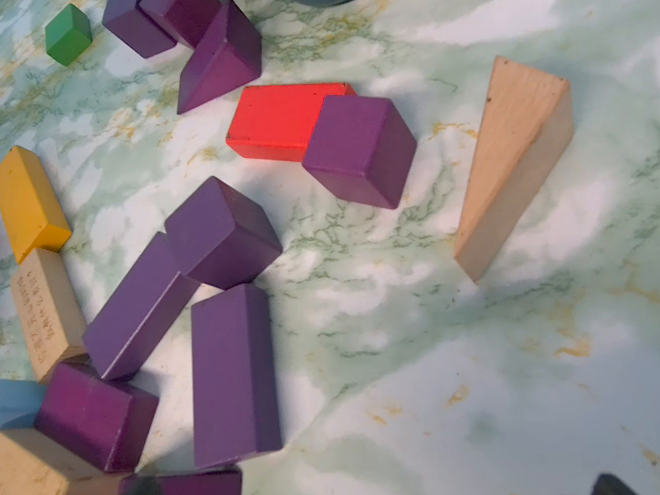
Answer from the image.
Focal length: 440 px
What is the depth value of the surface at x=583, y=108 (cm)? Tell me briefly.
The distance from the camera to the surface at x=583, y=108 is 14.8 cm.

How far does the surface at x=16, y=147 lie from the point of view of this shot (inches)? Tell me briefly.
From the lens, the surface at x=16, y=147 is about 12.0 in away.

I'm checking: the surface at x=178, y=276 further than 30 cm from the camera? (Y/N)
N

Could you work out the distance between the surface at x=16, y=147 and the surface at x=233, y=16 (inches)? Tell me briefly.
A string stretched from the surface at x=16, y=147 to the surface at x=233, y=16 would measure 7.1 in.

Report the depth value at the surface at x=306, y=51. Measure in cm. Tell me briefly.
From the lens, the surface at x=306, y=51 is about 22.5 cm away.

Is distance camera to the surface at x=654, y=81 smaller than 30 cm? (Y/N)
Y

